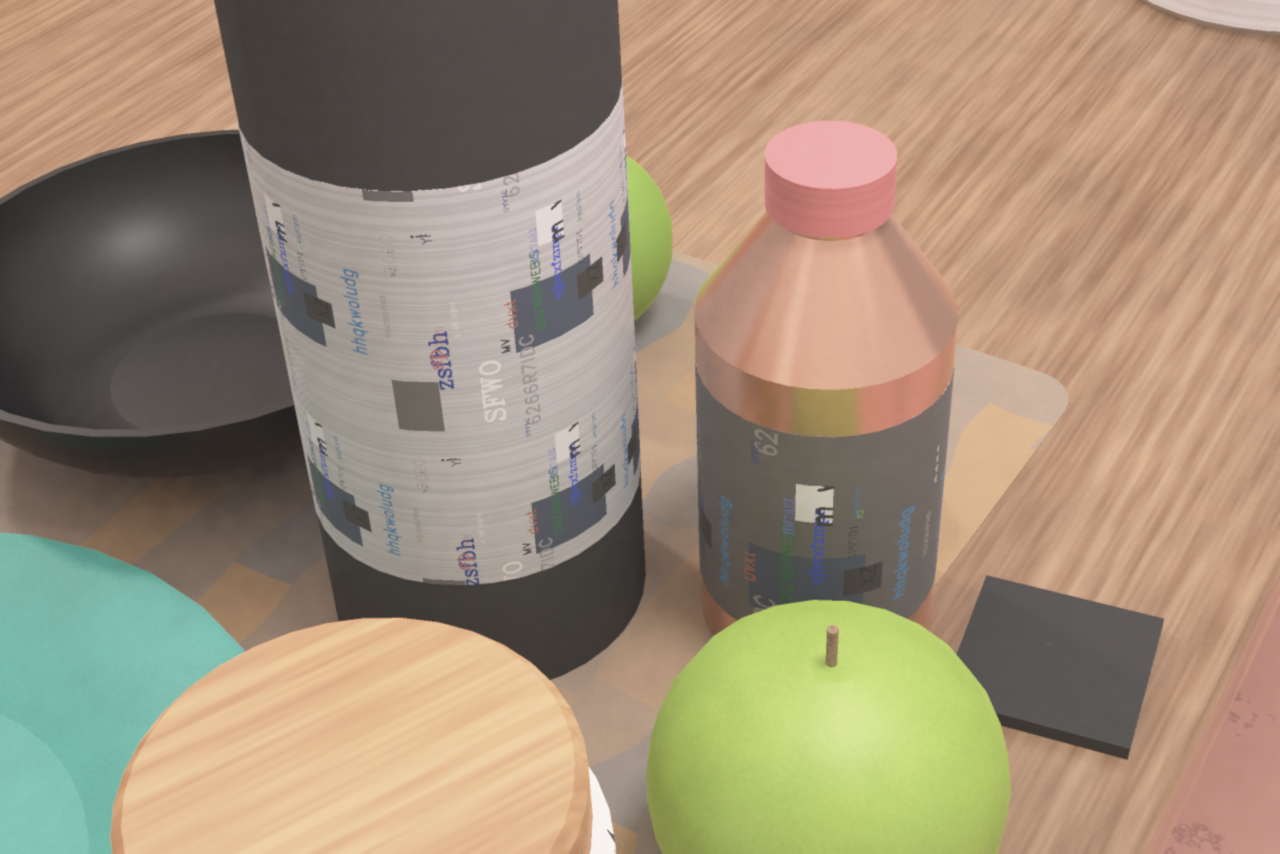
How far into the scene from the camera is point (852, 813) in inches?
14.41

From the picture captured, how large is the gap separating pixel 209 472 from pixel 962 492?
21.9 cm

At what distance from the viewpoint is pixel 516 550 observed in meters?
0.450

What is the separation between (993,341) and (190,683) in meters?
0.278

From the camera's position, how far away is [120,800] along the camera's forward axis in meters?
0.273

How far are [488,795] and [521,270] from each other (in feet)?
0.519

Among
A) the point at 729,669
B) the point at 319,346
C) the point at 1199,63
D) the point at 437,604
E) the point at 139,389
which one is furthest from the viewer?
the point at 1199,63

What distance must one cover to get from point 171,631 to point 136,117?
12.39 inches

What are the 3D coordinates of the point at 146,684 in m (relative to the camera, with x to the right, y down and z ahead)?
(-0.128, 0.067, 0.470)

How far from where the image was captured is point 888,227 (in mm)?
419

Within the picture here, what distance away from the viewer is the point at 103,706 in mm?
468

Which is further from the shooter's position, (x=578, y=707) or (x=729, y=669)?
(x=578, y=707)

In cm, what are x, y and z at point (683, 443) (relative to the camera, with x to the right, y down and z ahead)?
(1.3, 0.5, 55.6)

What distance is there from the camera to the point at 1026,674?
18.59 inches

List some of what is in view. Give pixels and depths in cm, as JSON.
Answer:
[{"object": "bottle", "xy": [823, 391], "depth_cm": 41.6}, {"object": "tile", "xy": [1061, 664], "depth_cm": 47.5}]

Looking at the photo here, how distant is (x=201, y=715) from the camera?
0.934 feet

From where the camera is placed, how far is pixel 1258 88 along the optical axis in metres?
0.713

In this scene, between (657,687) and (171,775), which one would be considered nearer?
(171,775)
